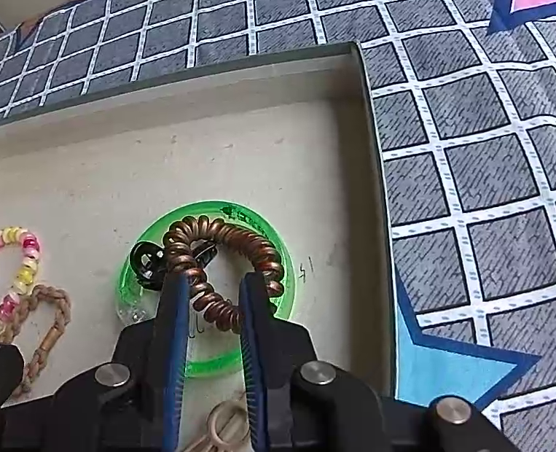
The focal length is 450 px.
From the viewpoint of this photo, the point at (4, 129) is 0.250 metres away.
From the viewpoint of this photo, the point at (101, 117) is 0.239 metres away.
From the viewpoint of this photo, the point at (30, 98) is 0.307 metres away.
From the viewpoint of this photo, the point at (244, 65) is 0.209 metres away.
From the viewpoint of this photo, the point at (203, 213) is 0.190 metres away.
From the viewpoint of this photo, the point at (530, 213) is 0.170 metres away.
